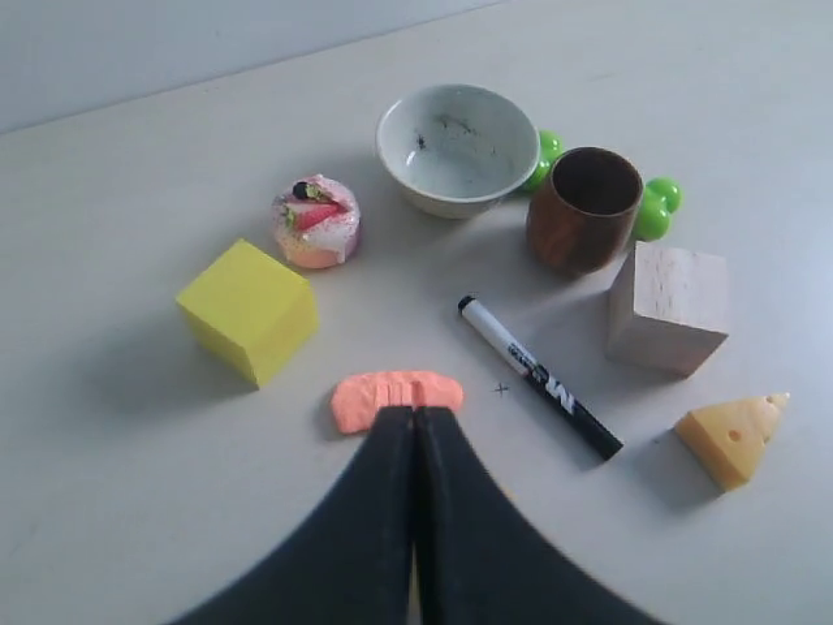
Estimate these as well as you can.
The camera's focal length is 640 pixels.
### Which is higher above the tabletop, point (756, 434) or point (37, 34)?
point (37, 34)

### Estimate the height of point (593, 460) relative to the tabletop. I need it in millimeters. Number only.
0

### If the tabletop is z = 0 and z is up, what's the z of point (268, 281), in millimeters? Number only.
60

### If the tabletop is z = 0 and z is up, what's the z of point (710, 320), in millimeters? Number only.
61

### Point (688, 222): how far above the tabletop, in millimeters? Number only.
0

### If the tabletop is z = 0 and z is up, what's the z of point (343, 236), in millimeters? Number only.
33

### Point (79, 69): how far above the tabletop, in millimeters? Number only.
41

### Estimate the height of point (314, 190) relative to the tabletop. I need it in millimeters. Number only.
50

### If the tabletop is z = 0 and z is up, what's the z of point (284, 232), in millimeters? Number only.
38

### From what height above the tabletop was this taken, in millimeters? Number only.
406

